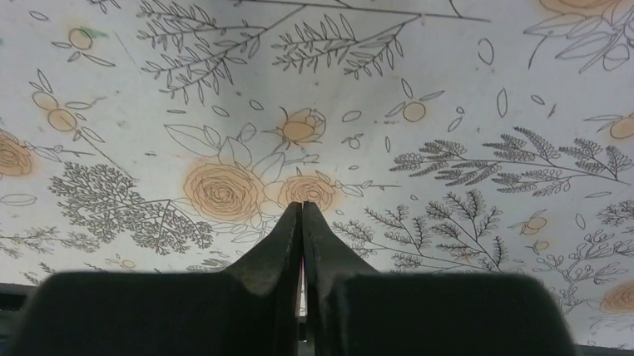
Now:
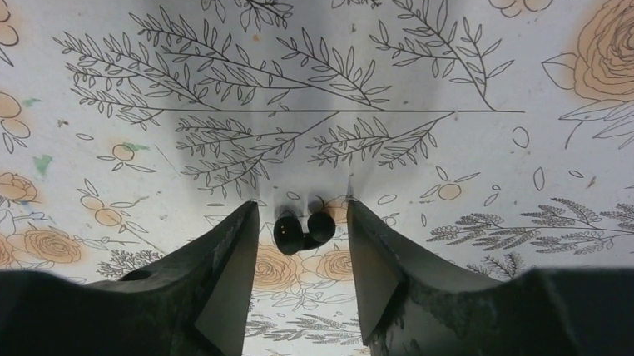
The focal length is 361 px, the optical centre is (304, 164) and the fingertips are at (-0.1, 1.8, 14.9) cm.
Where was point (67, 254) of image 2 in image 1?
[17, 165]
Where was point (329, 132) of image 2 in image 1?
[295, 30]
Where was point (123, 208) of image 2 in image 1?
[78, 109]
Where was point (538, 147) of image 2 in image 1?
[502, 65]
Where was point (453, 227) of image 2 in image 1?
[417, 155]
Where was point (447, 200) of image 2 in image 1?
[411, 122]
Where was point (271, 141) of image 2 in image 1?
[236, 37]
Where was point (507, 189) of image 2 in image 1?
[470, 112]
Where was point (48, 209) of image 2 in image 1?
out of view
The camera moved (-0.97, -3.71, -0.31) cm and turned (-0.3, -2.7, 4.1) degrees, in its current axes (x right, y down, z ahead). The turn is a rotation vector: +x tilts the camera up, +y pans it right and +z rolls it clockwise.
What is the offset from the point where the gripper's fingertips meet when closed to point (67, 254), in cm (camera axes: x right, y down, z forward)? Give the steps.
In image 1: (17, 165)
Lens distortion: small
Without the rotation = (17, 165) rotated by (0.3, 2.7, -4.1) degrees = (45, 182)
Parallax in y = 182 - 254 = -72 px
Pixels from centre = 182 - 164 = 18 px
Depth = (focal length * move down - pixels from centre * move ahead) / parallax = (361 * (-3.71) - 18 * (-0.31)) / (-72) = (-1339.31 - (-5.58)) / (-72) = -1333.73 / (-72) = 18.5 cm
Right of the camera ~ -12.3 cm
Down from the camera ~ 4.7 cm
Offset = (right, down, depth) - fingertips = (-12.3, 4.7, 18.5) - (-0.1, 1.8, 14.9) = (-12.2, 2.9, 3.6) cm
Between the fingers? no
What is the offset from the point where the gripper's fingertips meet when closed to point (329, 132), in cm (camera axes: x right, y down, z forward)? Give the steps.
In image 1: (295, 30)
Lens distortion: small
Without the rotation = (295, 30) rotated by (0.3, 2.7, -4.1) degrees = (302, 28)
Parallax in y = 28 - 132 = -104 px
Pixels from centre = 28 - 164 = -136 px
Depth = (focal length * move down - pixels from centre * move ahead) / parallax = (361 * (-3.71) - (-136) * (-0.31)) / (-104) = (-1339.31 - 42.16) / (-104) = -1381.47 / (-104) = 13.3 cm
Right of the camera = (x - centre x) * depth / focal length = (329 - 304) * 13.3 / 361 = 0.9 cm
Down from the camera = (y - centre y) * depth / focal length = (132 - 164) * 13.3 / 361 = -1.2 cm
Offset = (right, down, depth) - fingertips = (0.9, -1.2, 13.3) - (-0.1, 1.8, 14.9) = (1.0, -3.0, -1.6) cm
Between the fingers? no
